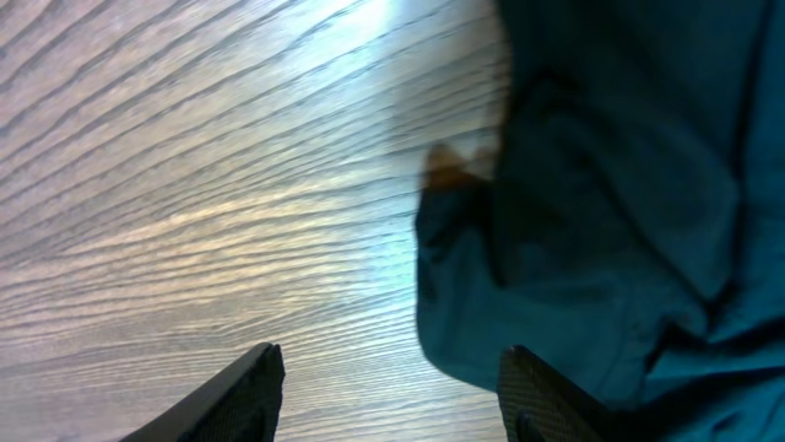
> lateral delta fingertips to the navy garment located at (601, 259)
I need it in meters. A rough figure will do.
0.08 meters to the right.
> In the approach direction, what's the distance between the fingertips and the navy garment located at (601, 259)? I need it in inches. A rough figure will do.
Approx. 2 inches.
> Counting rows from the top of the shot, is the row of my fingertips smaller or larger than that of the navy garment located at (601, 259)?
Larger.
